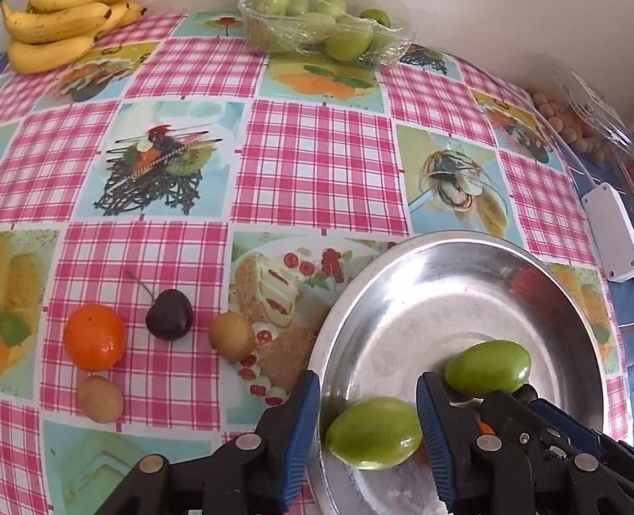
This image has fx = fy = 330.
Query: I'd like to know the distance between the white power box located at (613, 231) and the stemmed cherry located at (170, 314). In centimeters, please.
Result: 42.8 cm.
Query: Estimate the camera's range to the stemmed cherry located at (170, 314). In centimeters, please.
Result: 16.0 cm.
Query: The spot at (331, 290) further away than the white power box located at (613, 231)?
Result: No.
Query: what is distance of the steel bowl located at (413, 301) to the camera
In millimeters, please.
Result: 204 mm.
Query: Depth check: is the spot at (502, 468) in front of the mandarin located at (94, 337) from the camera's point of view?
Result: Yes.
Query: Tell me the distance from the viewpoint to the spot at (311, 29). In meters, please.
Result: 0.265 m.
